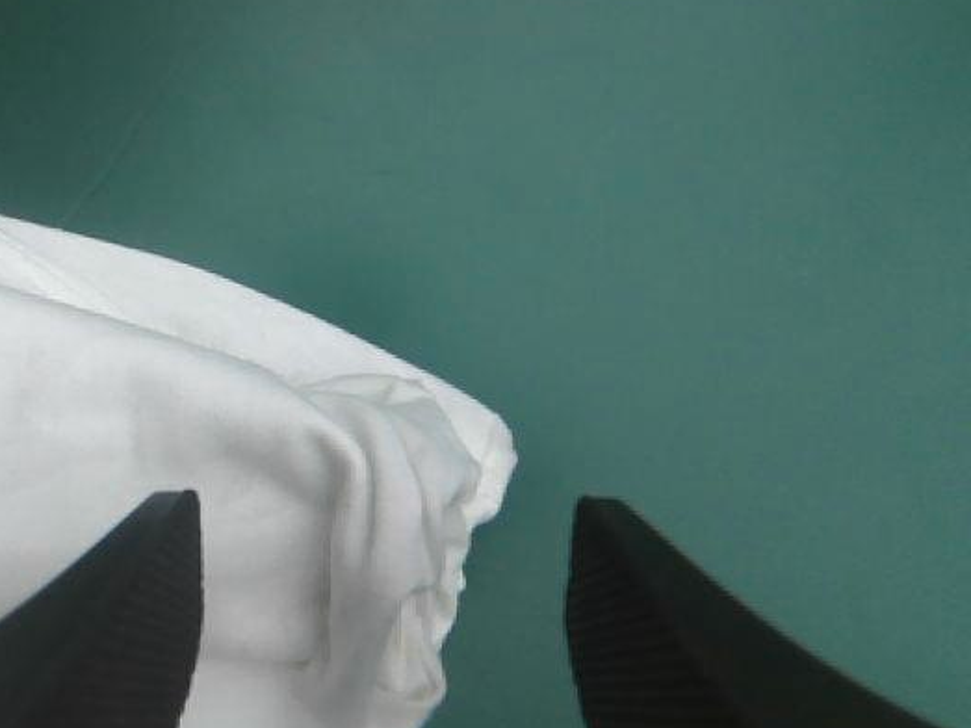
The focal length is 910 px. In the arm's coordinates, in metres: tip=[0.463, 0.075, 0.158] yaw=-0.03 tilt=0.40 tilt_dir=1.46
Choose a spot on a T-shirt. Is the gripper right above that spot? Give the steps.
T-shirt: at (64, 400)
Going straight down, the gripper lands at: (367, 480)
Error right in the picture ~ -0.056 m
Error up in the picture ~ 0.017 m
Picture right, in the arm's axes = (cos(yaw), sin(yaw)) = (cos(-0.03), sin(-0.03)) = (1.000, -0.030)
Picture up, in the arm's axes = (-sin(yaw), cos(yaw)) = (0.030, 1.000)
Move = error right * picture right + error up * picture up = -0.056 * (1.000, -0.030) + 0.017 * (0.030, 1.000) = (-0.055, 0.019) m
New position = tip + move = (0.463, 0.075) + (-0.055, 0.019) = (0.408, 0.094) m
Distance to move = sqrt((-0.055)**2 + 0.019**2) = 0.058 m
Lined up (within 0.02 m)? 0.058 >= 0.02, so no
